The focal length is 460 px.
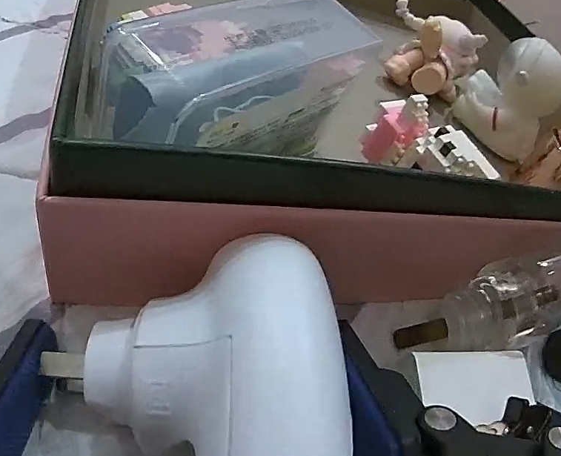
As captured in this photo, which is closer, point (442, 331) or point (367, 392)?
point (367, 392)

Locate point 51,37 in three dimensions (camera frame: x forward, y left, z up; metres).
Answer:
(0.180, 0.104, 0.090)

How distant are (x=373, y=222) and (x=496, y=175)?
0.206 feet

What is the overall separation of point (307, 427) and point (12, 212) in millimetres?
107

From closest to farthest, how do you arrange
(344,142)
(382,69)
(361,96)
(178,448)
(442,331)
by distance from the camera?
1. (178,448)
2. (442,331)
3. (344,142)
4. (361,96)
5. (382,69)

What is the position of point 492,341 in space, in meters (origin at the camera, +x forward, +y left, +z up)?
(0.143, -0.075, -0.039)

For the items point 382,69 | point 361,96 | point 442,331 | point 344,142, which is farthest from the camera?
point 382,69

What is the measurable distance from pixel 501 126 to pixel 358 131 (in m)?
0.089

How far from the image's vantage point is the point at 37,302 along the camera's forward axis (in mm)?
110

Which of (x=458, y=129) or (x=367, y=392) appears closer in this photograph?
(x=367, y=392)

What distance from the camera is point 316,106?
13.2 centimetres

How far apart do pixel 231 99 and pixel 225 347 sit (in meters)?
0.057

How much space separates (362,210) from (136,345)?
0.059 m

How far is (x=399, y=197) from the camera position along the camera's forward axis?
108mm

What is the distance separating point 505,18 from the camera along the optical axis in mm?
285

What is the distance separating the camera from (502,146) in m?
0.230

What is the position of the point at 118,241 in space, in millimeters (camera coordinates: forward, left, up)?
(97, 36, -3)

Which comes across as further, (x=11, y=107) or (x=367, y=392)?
(x=11, y=107)

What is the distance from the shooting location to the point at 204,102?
10.0 cm

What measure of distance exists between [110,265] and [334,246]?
55 mm

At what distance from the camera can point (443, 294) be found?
15.6 cm

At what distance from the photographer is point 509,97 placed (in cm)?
21.5

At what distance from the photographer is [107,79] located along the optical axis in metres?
0.098
